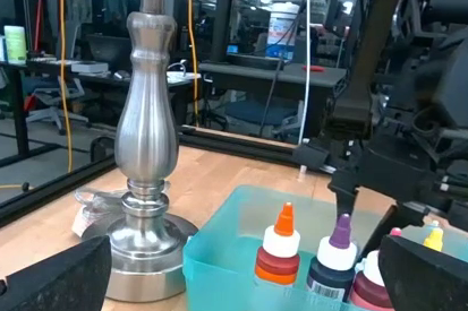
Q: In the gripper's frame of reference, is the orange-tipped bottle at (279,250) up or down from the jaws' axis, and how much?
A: You'd move 0.091 metres down.
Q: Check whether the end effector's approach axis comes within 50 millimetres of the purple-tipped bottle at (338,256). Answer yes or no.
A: no
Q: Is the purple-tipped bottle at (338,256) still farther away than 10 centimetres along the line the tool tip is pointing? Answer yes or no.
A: yes
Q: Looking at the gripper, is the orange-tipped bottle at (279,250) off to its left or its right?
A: Should be right.
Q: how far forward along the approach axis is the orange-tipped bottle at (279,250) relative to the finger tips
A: Close to 0.166 metres.
